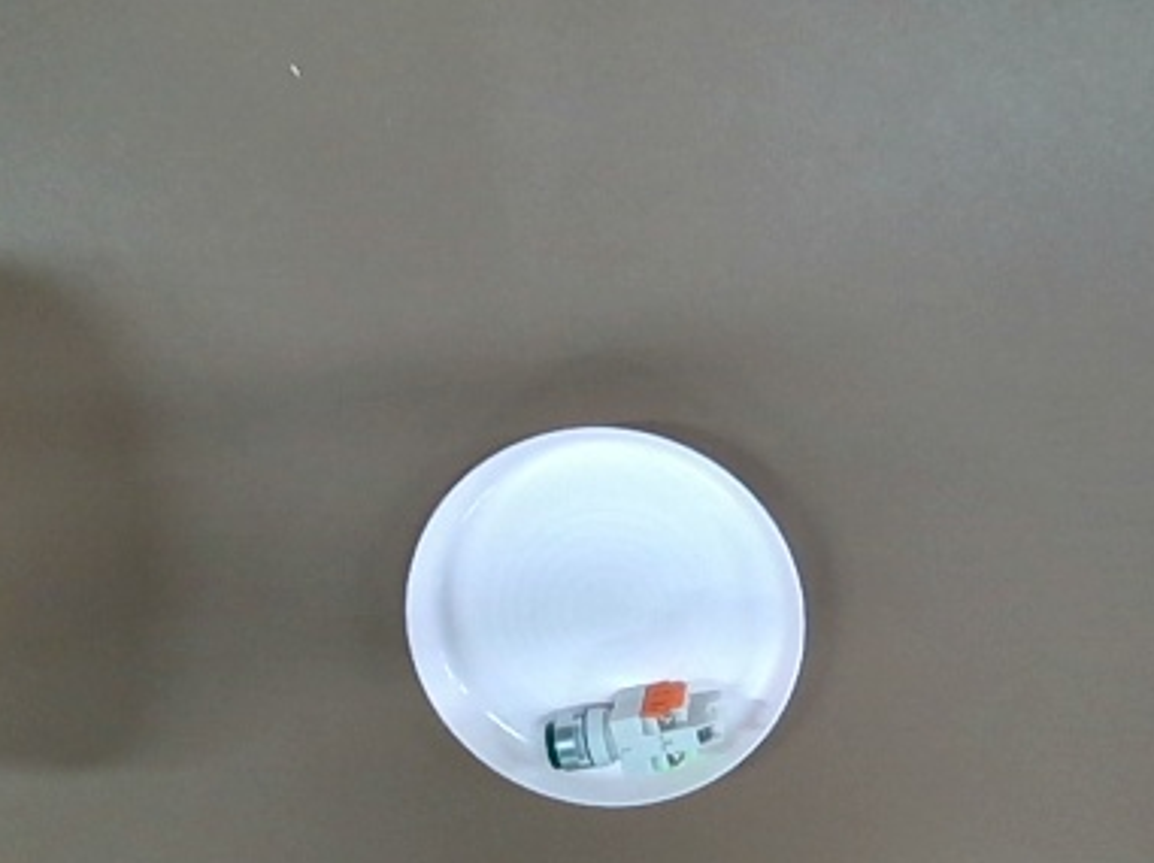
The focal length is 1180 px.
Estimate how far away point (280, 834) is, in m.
0.60
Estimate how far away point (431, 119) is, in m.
0.50
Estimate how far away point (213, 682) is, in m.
0.58
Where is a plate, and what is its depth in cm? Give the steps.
Location: (595, 561)
Edge pixels: (407, 617), (804, 617)
Apparent span = 804 - 407 = 397 px
Real span ≈ 18.4 cm
Distance = focal length · real span / apparent span = 1180 · 18.4 / 397 = 54.7 cm
